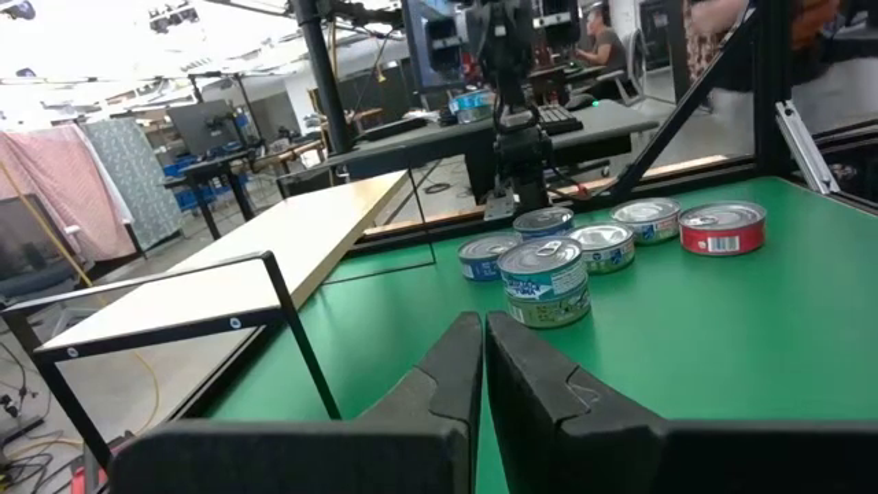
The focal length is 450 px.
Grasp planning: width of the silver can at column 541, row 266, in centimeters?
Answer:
about 7.6 cm
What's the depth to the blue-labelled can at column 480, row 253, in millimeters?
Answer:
about 585 mm
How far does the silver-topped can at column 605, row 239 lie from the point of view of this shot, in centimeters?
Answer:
about 52.3 cm
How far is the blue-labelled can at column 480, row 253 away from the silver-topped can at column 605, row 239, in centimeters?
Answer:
about 15.6 cm
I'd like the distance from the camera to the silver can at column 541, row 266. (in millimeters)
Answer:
about 425 mm
